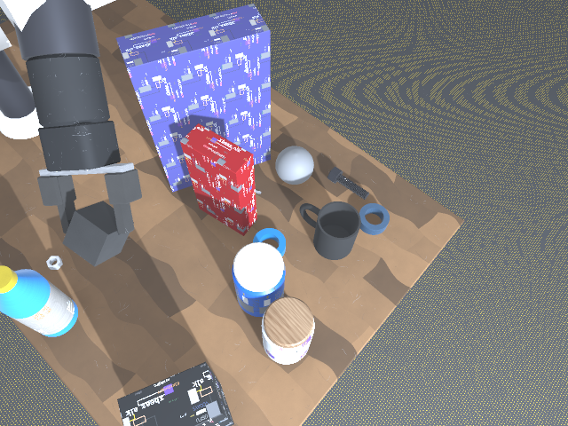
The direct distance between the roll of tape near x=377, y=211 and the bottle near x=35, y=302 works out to 524 mm.
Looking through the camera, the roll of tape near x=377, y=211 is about 755 mm away.
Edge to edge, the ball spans 64 mm.
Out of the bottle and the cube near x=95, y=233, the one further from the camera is the bottle.
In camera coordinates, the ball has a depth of 737 mm.
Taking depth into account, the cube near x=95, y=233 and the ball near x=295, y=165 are 397 mm apart.
